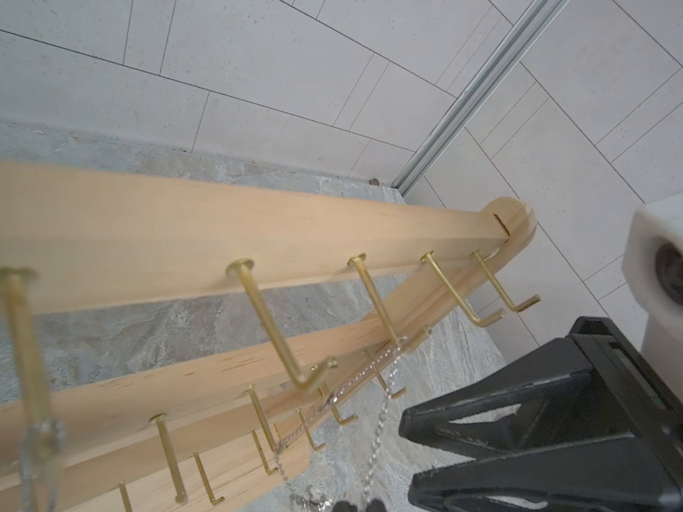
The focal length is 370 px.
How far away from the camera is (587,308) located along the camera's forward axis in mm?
592

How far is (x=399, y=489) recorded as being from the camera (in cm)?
36.7

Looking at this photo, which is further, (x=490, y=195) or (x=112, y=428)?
(x=490, y=195)

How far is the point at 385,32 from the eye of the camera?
557mm

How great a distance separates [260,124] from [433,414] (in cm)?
51.6

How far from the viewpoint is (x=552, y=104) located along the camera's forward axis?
0.64 m

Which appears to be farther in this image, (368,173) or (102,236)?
(368,173)

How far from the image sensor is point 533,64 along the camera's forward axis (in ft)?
2.15

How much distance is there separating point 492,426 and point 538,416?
0.02 metres

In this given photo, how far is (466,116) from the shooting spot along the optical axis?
741 mm

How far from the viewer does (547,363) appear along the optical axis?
0.16 metres

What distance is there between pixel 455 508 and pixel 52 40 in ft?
1.70

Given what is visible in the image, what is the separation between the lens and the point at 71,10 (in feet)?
1.32

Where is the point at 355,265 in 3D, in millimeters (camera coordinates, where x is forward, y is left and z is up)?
(113, -4, -3)

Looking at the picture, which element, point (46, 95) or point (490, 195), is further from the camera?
point (490, 195)

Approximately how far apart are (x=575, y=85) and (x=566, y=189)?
0.497ft

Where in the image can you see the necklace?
[385, 408]

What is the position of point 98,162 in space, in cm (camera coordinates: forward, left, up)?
(41.7, 25.1, 8.9)
